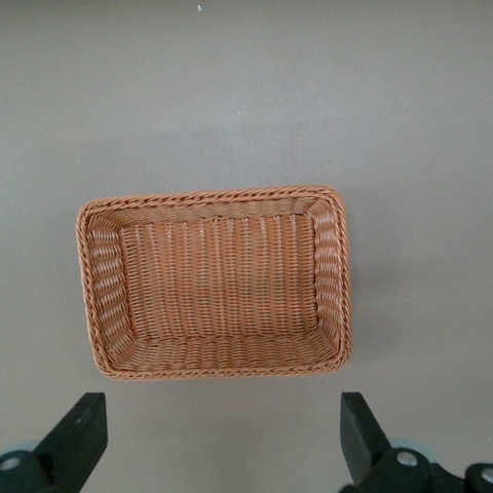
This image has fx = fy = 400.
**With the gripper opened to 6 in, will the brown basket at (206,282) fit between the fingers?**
Nope

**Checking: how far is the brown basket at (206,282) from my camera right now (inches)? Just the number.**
22.3

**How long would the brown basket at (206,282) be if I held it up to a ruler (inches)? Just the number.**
13.3

